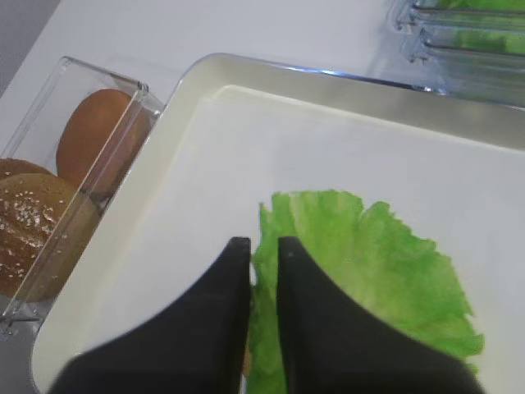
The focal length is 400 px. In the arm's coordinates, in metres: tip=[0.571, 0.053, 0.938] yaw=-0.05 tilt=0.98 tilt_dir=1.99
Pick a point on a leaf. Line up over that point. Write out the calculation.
Leaf: at (407, 297)
Spot straight below the gripper: (370, 307)
Error right in the picture ≈ 0.025 m
Error up in the picture ≈ -0.002 m
Picture right, in the arm's axes = (cos(yaw), sin(yaw)) = (cos(-0.05), sin(-0.05)) = (0.999, -0.050)
Picture up, in the arm's axes = (-sin(yaw), cos(yaw)) = (0.050, 0.999)
Move = error right × picture right + error up × picture up = 0.025 × (0.999, -0.050) + (-0.002) × (0.050, 0.999) = (0.025, -0.003) m
New position = tip + move = (0.571, 0.053) + (0.025, -0.003) = (0.596, 0.050) m
Distance to move = √(0.025² + (-0.003)²) = 0.025 m
Lined up before moving (within 0.02 m)? 0.025 ≥ 0.02, so no
